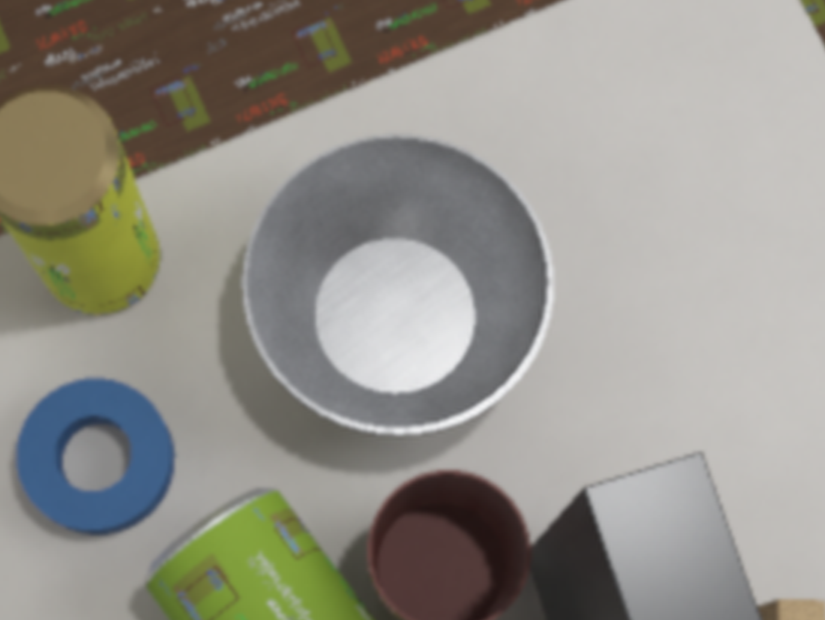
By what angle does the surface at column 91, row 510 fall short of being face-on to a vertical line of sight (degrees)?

0°

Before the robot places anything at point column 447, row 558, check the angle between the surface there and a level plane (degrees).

0°

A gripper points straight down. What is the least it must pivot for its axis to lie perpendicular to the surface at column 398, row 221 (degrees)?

45°

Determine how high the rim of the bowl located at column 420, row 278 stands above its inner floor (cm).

5.3 centimetres

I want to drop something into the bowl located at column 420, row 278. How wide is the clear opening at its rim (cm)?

12.1 centimetres

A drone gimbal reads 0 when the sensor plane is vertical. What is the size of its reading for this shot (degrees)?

75°

